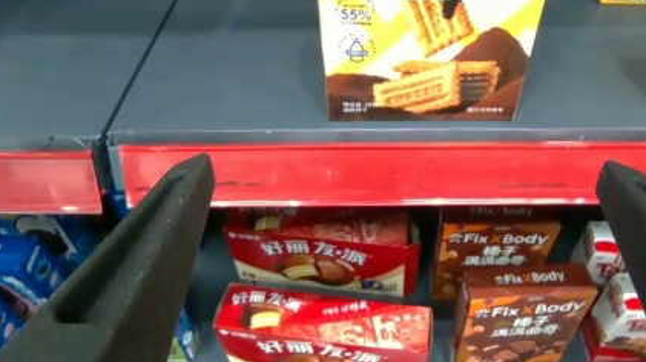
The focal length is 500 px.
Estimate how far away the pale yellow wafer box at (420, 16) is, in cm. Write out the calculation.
Actual size ≈ 10.6 cm
Edges: (319, 16), (539, 16)
Apparent size = 539 - 319 = 220 px
Depth = focal length * actual size / apparent size = 500 * 10.6 / 220 = 24.1 cm
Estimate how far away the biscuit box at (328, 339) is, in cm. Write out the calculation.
Actual size ≈ 22.3 cm
Edges: (213, 325), (426, 352)
Apparent size = sqrt((426 - 213)^2 + (352 - 325)^2) = 215 px
Depth = focal length * actual size / apparent size = 500 * 22.3 / 215 = 51.9 cm
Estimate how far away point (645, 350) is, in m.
0.535
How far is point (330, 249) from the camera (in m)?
0.602
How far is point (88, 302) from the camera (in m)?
0.077
